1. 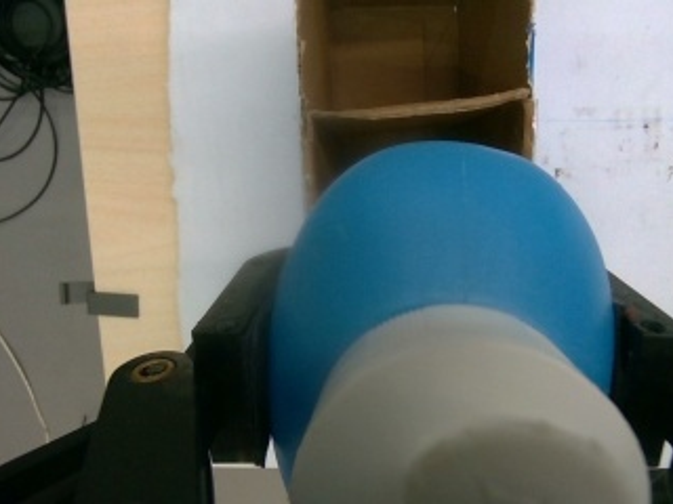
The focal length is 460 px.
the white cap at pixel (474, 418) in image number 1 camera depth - 4.8 cm
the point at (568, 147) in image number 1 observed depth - 34.3 cm
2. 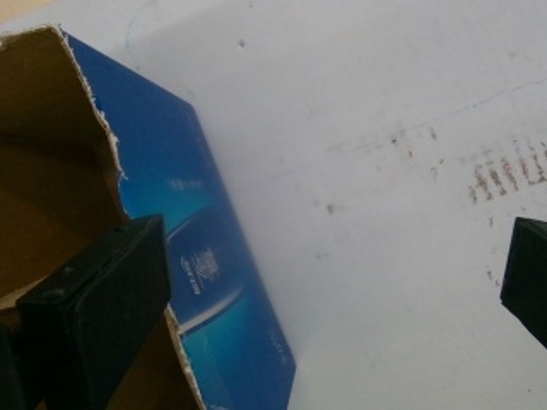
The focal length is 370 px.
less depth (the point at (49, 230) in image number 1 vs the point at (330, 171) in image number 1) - the point at (330, 171) in image number 1
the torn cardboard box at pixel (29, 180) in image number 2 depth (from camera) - 25.0 cm
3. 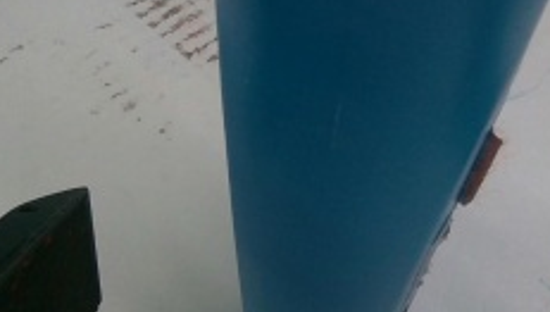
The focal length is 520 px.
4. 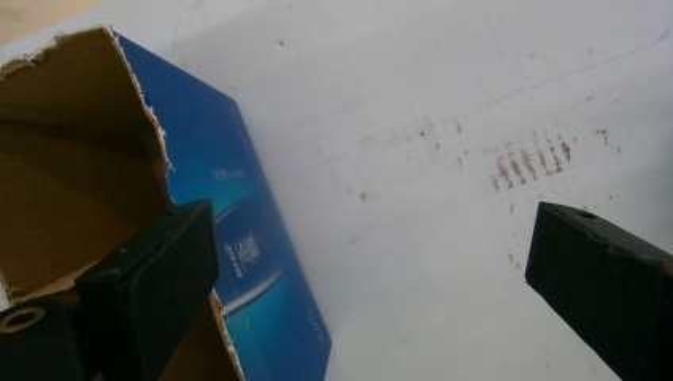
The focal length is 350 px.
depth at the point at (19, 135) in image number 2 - 25.0 cm
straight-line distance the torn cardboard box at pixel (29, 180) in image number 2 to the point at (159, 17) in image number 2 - 17.0 cm
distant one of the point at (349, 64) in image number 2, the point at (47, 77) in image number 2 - the point at (349, 64) in image number 2
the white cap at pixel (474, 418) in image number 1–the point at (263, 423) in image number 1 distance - 4.6 cm
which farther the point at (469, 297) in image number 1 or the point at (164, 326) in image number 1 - the point at (164, 326) in image number 1
